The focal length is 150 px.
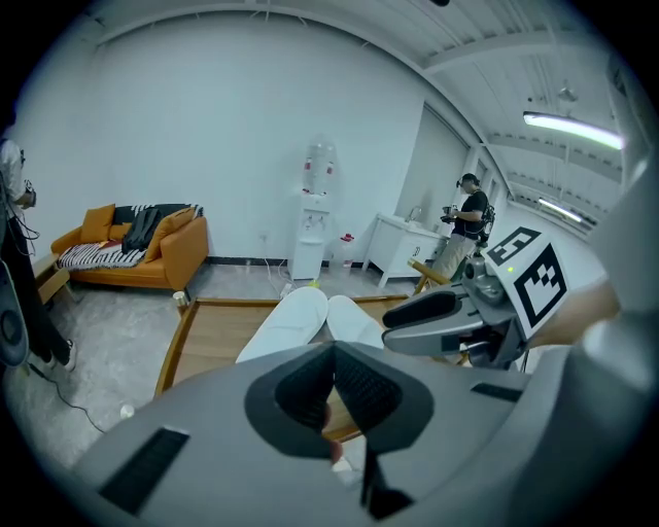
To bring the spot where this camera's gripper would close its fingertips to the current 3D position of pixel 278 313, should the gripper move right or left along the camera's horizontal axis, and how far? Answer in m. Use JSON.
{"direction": "left", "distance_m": 0.114}

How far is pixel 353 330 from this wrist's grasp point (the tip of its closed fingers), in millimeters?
231

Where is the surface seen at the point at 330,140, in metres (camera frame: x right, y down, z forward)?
(0.007, -1.184, 1.254)

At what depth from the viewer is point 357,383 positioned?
0.07 metres

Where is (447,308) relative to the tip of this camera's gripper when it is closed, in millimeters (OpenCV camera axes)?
(134, 0, 48)

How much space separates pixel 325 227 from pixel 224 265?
117.7cm

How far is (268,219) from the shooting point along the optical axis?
1477mm

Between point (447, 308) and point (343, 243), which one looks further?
point (343, 243)

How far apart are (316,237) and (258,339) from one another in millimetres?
1250

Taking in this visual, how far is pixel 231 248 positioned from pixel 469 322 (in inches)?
72.07

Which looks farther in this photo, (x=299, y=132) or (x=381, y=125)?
(x=381, y=125)

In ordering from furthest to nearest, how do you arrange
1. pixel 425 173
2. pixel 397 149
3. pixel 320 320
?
pixel 425 173 → pixel 397 149 → pixel 320 320

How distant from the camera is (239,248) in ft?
5.01

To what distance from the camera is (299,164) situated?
129.5cm

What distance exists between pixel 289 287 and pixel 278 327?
120.6 centimetres

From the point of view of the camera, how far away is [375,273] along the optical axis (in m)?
2.14

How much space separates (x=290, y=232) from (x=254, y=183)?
58.9cm

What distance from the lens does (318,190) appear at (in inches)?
51.72

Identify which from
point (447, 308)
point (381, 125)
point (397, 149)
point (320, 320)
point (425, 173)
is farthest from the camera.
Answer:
point (425, 173)

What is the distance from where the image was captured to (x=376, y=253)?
6.240 ft

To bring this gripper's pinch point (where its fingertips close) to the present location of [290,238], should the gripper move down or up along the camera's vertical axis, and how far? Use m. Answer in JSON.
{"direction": "up", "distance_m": 0.324}

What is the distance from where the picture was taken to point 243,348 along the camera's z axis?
237 mm

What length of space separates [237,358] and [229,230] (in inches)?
60.94

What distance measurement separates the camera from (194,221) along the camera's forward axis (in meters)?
1.07

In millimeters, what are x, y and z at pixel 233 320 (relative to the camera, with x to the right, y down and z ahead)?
(-198, 116, 281)

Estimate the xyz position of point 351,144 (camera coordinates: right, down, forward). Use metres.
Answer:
(0.224, -1.200, 1.323)
